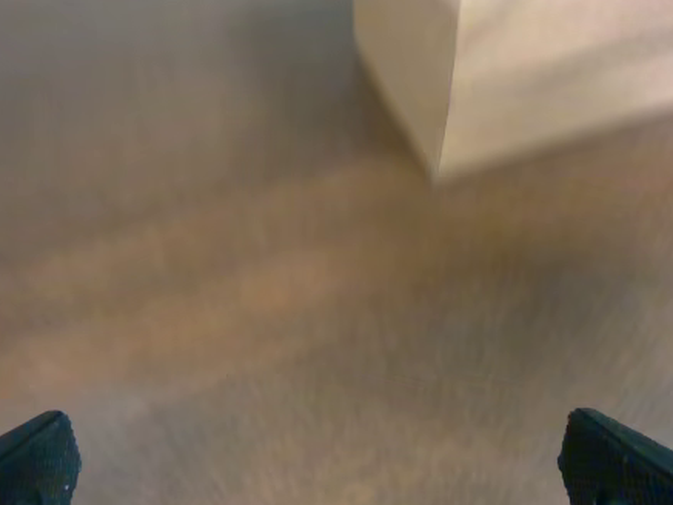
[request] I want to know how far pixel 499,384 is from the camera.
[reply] ~21.6 cm
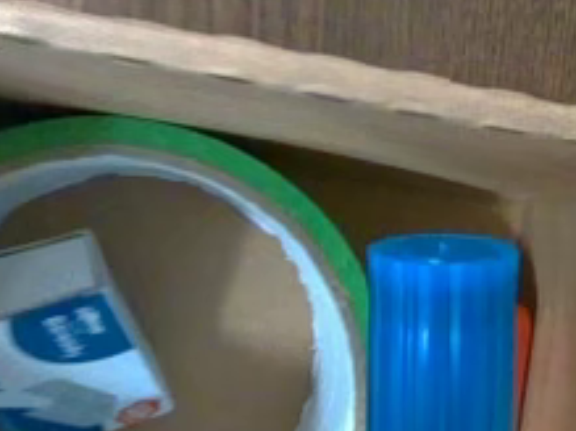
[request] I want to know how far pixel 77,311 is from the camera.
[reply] ~14.3 cm
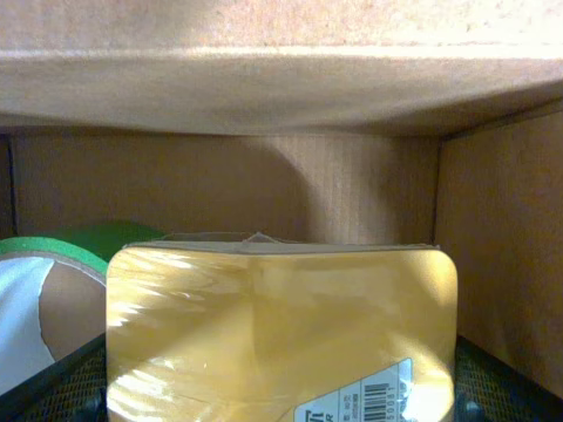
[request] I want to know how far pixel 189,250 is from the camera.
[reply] ~8.1 cm
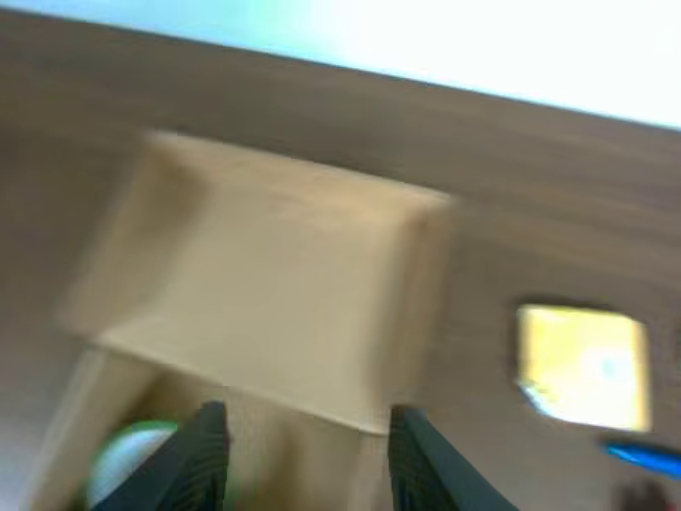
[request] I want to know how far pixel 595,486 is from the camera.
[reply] ~33.8 cm
